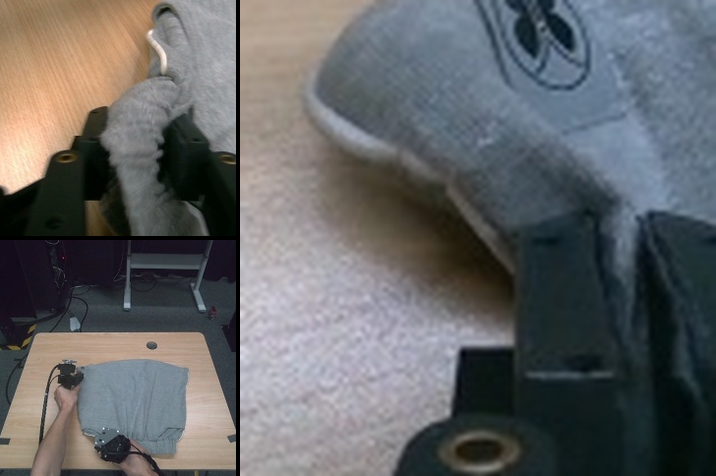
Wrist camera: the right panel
**Which object lies further away from the lens, the small grey label at (539, 38) or the spot at (291, 176)?
[a] the small grey label at (539, 38)
[b] the spot at (291, 176)**
[b]

**what depth is the spot at (480, 254) at
[a] 10 centimeters
[b] 6 centimeters**
[a]

**How far is the spot at (695, 240) away from the small grey label at (539, 38)? No need to be exact.**
3 centimeters

**Tell me how far into the scene the spot at (543, 285) sits, measured from the camera.
[a] 5 centimeters
[b] 2 centimeters
[c] 3 centimeters
[d] 9 centimeters**
[d]

**Please tell me whether the spot at (444, 446) or the spot at (695, 240) is farther from the camera.
[a] the spot at (695, 240)
[b] the spot at (444, 446)**
[a]

**Along the viewing direction, how far away is the spot at (457, 87)?
[a] 4 centimeters
[b] 9 centimeters**
[b]

**Tell me how far into the scene the spot at (713, 442) sits, measured from the camera.
[a] 24 centimeters
[b] 13 centimeters
[c] 42 centimeters
[d] 8 centimeters**
[d]

**I want to know how far the spot at (291, 176) is from the spot at (444, 446).
[a] 1 centimeter
[b] 3 centimeters
[c] 6 centimeters
[d] 13 centimeters**
[c]

